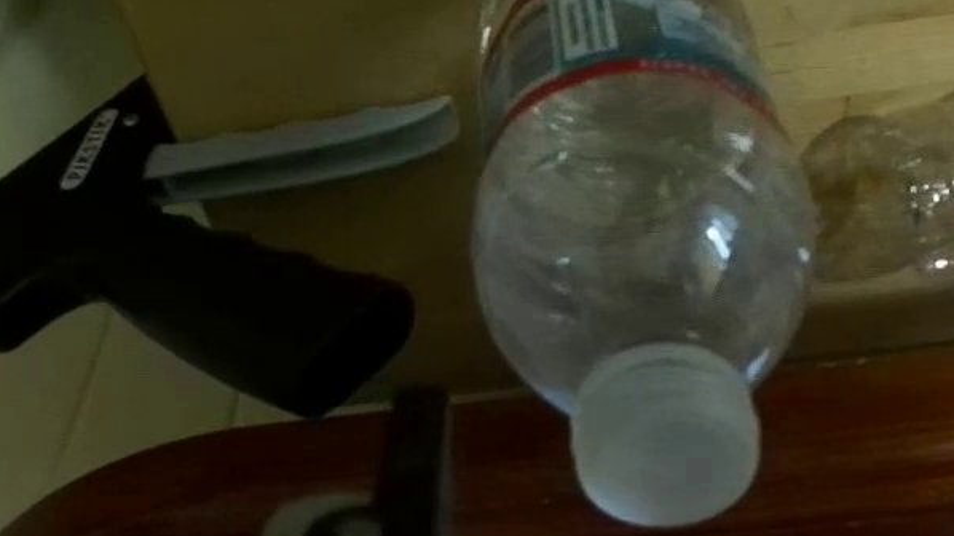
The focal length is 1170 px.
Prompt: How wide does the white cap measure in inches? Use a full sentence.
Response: The true width of the white cap is 1.1 in.

